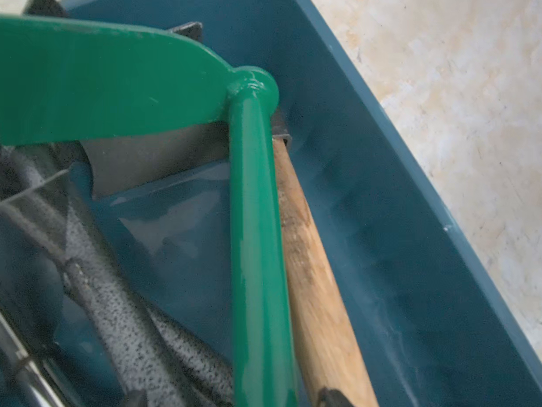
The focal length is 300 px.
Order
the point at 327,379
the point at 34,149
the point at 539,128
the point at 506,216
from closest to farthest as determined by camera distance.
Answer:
the point at 327,379
the point at 34,149
the point at 506,216
the point at 539,128

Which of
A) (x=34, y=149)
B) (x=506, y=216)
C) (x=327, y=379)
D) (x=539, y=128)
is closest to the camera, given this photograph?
(x=327, y=379)

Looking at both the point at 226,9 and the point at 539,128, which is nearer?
the point at 226,9

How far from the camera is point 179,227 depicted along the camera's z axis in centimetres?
18.3

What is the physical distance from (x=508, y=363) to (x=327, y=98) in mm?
139

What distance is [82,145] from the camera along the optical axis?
5.62 inches

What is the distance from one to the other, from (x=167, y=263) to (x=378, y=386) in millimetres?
147

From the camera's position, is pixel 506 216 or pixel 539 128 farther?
pixel 539 128

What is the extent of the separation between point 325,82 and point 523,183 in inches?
7.36

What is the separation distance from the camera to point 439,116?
0.839 ft

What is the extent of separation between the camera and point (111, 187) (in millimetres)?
172

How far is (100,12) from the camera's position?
13.9 centimetres

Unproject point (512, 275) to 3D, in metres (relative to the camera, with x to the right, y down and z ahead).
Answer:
(0.164, 0.048, 0.231)

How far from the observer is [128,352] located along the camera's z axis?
0.10 m

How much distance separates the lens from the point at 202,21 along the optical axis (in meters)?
0.17

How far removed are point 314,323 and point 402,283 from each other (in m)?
0.09

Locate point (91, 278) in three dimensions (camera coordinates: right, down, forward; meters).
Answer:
(-0.075, 0.029, 0.111)

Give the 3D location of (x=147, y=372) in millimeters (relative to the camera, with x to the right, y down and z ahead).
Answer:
(-46, 59, 99)

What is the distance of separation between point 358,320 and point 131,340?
0.14 meters

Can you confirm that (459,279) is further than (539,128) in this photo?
No

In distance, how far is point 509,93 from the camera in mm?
276

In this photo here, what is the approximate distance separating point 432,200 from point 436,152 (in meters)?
0.12

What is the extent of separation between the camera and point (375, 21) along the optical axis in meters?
0.27
